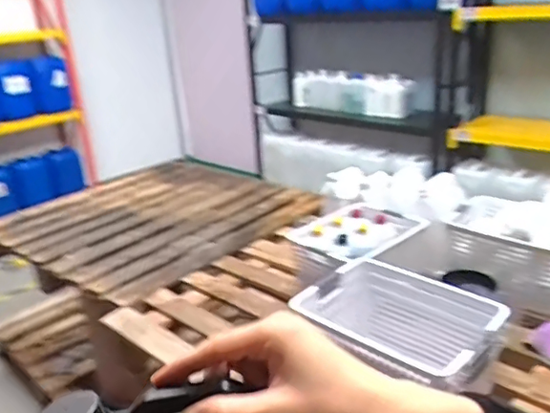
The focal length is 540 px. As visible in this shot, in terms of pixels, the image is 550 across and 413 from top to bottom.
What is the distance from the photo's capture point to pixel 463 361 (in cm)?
91.1

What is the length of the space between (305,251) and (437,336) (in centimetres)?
45.4

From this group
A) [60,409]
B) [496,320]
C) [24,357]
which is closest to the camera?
[60,409]

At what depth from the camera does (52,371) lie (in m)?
2.23

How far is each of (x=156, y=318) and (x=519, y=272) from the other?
1.02m

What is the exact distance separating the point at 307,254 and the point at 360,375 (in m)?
1.15

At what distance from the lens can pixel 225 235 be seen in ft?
7.13

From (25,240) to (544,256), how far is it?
1865 mm

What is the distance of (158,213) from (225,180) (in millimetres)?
799

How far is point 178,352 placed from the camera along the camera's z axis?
1332 millimetres

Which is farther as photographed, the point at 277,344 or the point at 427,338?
the point at 427,338

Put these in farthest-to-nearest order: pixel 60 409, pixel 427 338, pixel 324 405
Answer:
pixel 427 338, pixel 60 409, pixel 324 405

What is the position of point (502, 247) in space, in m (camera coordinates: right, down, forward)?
(0.593, 0.106, 1.405)

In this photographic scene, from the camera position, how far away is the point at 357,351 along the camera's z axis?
97.7 centimetres

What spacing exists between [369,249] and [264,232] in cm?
67.2

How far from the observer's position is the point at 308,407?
1.002 ft

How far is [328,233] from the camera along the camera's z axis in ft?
5.20

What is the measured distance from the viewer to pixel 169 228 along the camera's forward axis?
209.2 cm

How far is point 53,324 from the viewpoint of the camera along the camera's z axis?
2.48 m

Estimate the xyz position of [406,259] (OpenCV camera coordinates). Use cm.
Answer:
(38.2, 15.4, 157.0)

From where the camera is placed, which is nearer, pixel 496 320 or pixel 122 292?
pixel 496 320

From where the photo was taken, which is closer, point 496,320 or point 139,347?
point 496,320

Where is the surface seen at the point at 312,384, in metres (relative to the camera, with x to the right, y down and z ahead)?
(0.022, 0.103, 0.311)
